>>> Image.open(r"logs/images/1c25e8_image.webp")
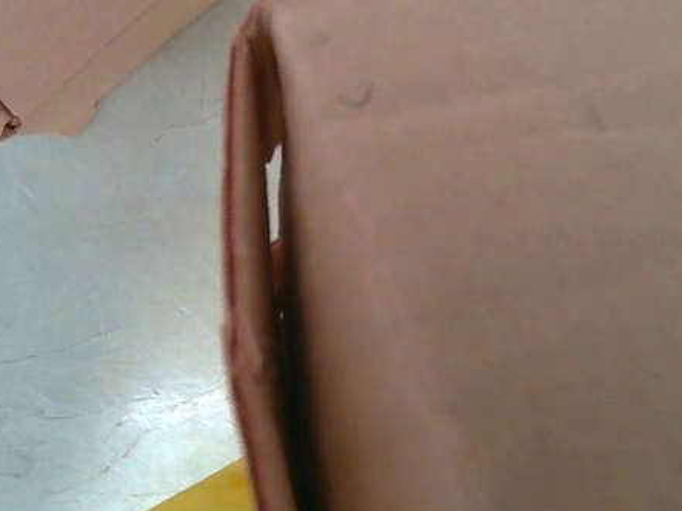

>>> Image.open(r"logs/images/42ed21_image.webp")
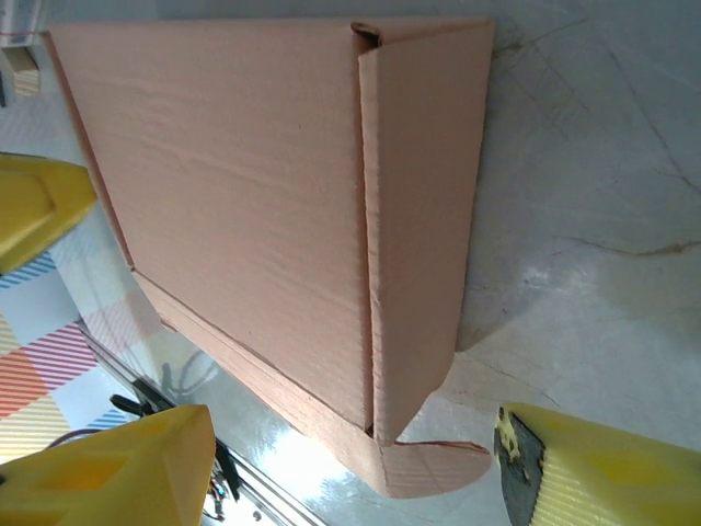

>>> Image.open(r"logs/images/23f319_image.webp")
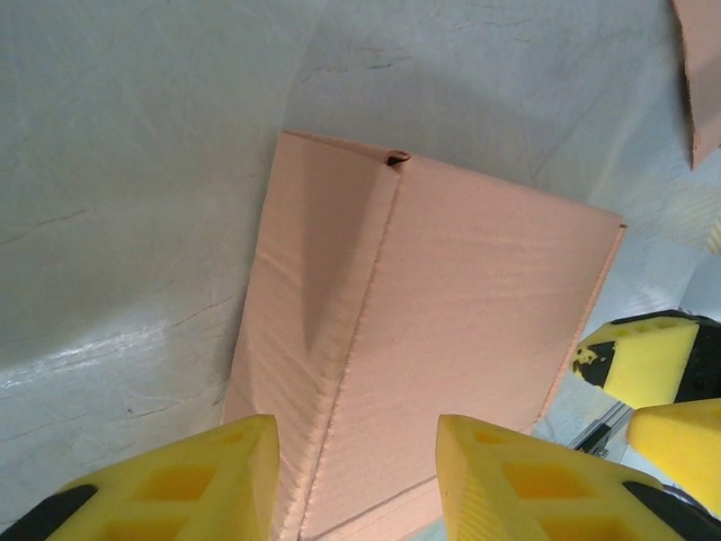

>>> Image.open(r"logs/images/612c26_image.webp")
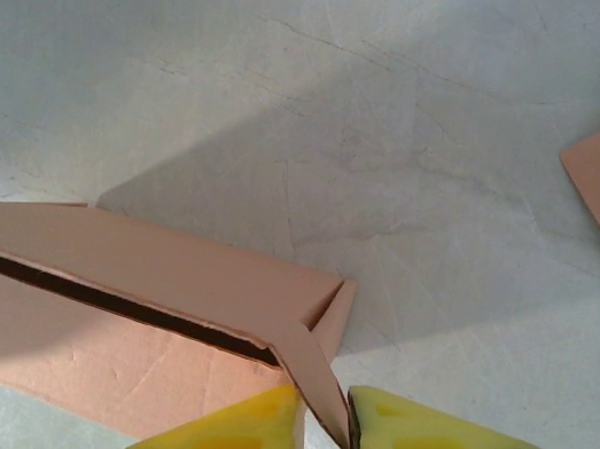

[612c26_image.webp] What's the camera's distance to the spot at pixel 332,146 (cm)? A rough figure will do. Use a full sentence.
The range from the camera to the spot at pixel 332,146 is 22 cm.
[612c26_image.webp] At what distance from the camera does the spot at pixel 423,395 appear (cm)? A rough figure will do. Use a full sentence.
The camera's distance to the spot at pixel 423,395 comes out to 21 cm.
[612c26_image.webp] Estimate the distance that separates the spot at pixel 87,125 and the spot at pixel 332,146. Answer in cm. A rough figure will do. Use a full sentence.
The Euclidean distance from the spot at pixel 87,125 to the spot at pixel 332,146 measures 14 cm.
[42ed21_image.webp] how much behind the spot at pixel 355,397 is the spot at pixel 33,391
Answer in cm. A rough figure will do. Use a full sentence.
The distance from the camera to the spot at pixel 33,391 exceeds that to the spot at pixel 355,397 by 52 cm.
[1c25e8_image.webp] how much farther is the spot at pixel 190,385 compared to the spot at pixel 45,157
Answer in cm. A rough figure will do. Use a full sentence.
The camera's distance to the spot at pixel 190,385 is greater than its distance to the spot at pixel 45,157 by 3 cm.
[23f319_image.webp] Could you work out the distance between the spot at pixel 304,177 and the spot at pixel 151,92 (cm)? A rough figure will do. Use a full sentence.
Taking depth into account, the spot at pixel 304,177 and the spot at pixel 151,92 are 4 cm apart.
